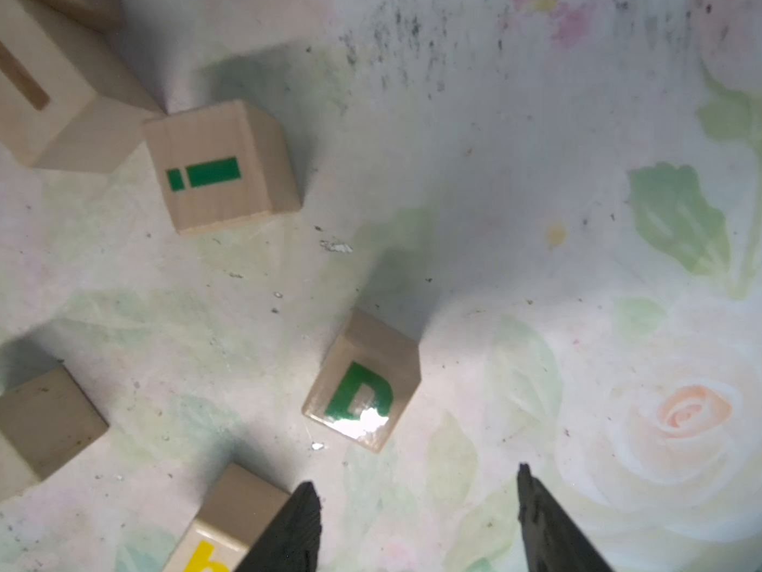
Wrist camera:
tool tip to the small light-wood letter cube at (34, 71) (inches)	5.6
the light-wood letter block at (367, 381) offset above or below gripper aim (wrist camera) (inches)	0.4 up
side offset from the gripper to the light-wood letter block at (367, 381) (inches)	0.5 to the left
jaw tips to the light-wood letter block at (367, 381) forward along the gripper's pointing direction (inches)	1.1
